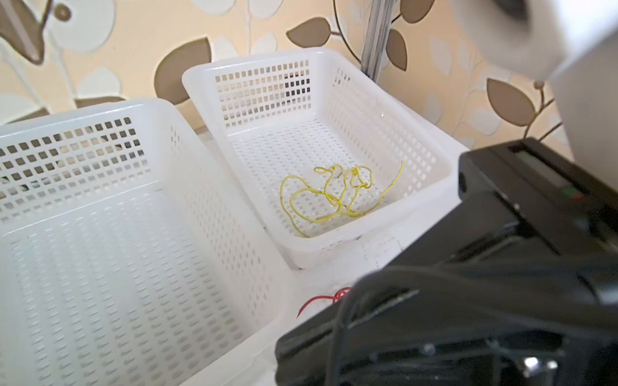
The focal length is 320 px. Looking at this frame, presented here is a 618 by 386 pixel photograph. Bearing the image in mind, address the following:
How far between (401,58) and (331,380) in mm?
772

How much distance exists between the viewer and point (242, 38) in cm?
57.6

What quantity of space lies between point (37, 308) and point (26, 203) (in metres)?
0.125

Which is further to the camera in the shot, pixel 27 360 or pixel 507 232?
pixel 27 360

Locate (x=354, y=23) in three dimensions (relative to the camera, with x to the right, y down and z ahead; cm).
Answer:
(10.1, -33.3, 71.2)

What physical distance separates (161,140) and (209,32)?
0.624ft

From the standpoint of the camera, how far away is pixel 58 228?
42.1cm

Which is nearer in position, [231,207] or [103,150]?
[231,207]

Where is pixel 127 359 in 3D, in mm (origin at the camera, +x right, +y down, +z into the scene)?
(-176, 154, 325)

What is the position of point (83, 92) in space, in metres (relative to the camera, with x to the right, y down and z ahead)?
(-0.297, -0.122, 0.478)

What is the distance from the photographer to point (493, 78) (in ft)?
1.953

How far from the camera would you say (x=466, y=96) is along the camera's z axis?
0.651m

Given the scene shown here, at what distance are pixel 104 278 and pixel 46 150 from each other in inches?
5.99

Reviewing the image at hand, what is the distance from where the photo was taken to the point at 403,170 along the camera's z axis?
0.476 meters

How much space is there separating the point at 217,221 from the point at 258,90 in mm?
268

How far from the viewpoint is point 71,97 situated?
1.548 ft

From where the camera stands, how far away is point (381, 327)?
0.080m

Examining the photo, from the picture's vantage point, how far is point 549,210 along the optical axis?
0.253 feet

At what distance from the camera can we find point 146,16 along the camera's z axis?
1.558ft

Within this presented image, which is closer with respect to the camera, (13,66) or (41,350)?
(41,350)

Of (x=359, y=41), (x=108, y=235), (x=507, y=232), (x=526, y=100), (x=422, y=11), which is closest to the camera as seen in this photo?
(x=507, y=232)

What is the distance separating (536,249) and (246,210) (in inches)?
11.07

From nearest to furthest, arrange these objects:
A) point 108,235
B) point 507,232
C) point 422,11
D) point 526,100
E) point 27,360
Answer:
point 507,232 → point 27,360 → point 108,235 → point 526,100 → point 422,11
